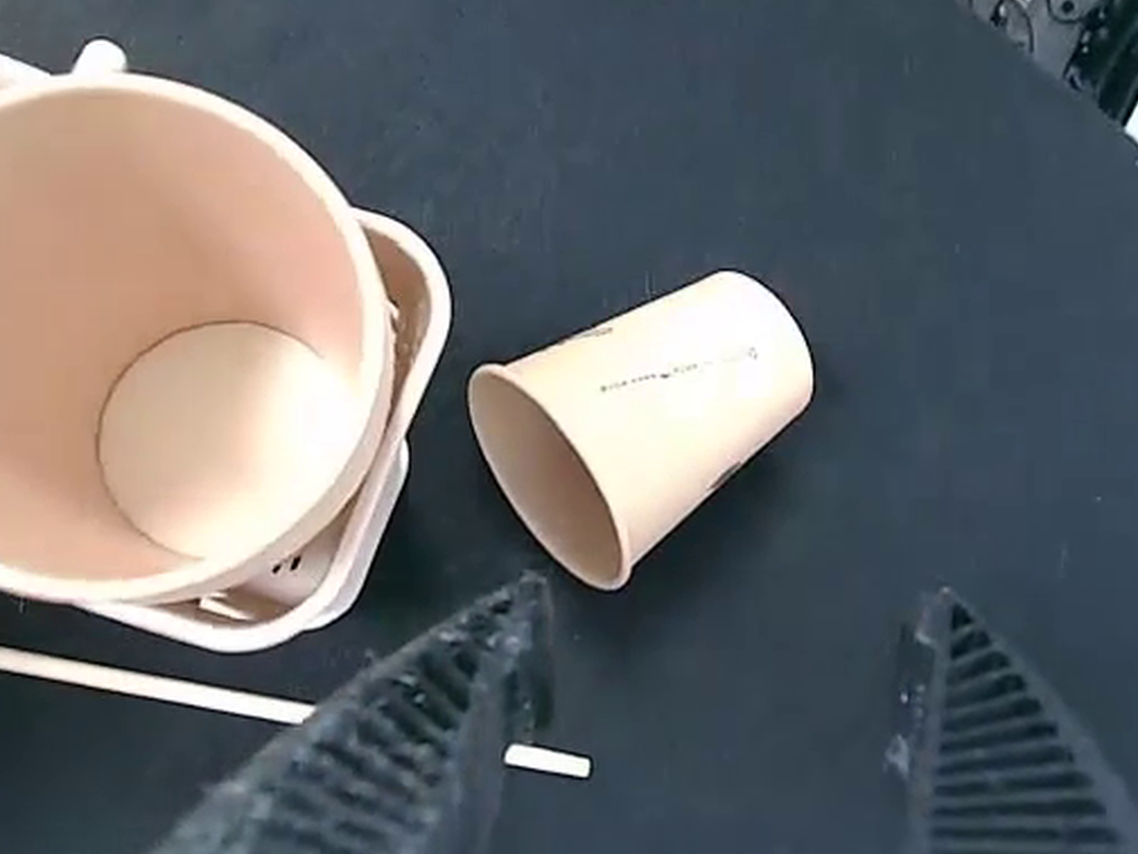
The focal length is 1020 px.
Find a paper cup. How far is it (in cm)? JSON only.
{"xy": [619, 425], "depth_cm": 26.9}
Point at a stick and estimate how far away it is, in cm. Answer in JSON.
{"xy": [98, 676], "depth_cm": 29.3}
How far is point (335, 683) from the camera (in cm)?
30.8
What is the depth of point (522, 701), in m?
0.123
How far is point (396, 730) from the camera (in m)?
0.103
